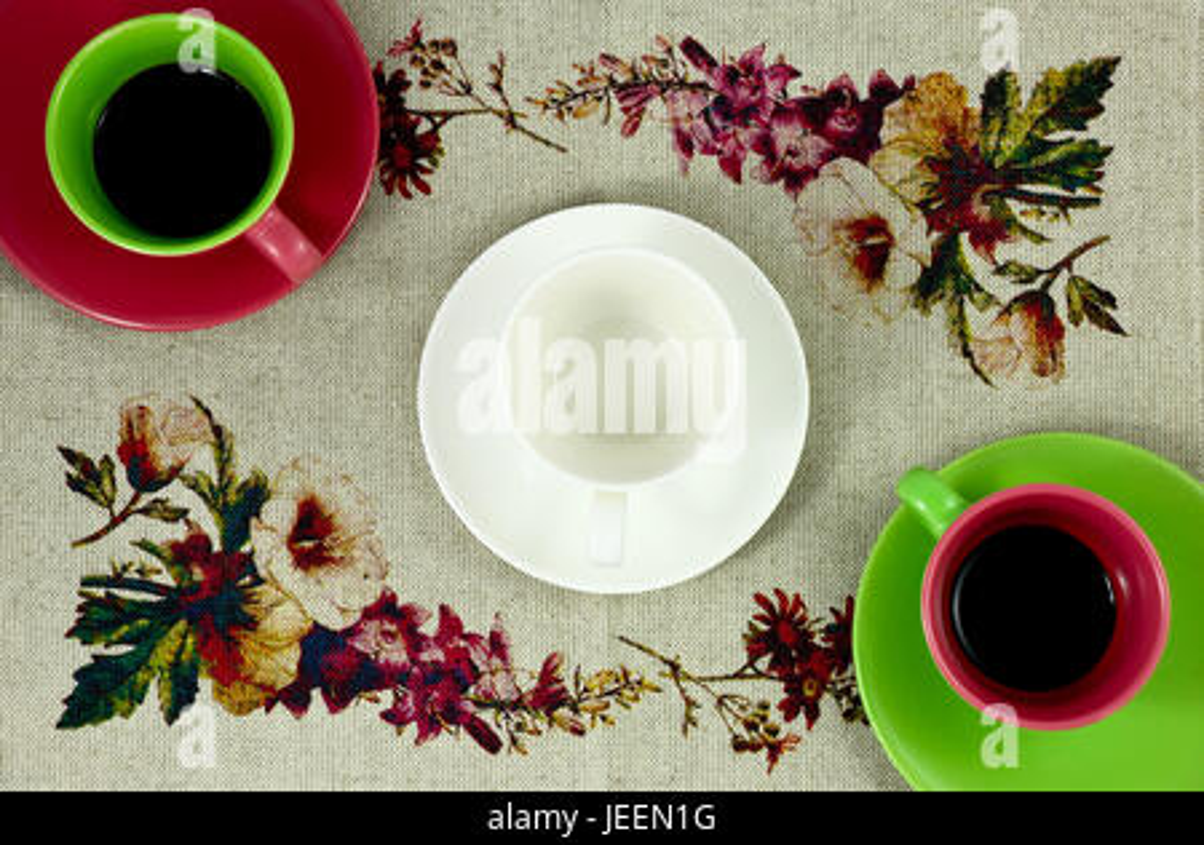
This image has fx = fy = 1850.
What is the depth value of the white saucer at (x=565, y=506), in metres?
About 0.616 m
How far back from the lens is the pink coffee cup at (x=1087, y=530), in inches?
About 23.3 in
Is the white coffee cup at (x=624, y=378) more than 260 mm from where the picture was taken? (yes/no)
Yes
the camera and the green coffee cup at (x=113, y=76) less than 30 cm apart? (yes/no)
No
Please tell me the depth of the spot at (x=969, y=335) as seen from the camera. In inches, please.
About 25.1 in
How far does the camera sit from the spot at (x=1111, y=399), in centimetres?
About 63.6 cm
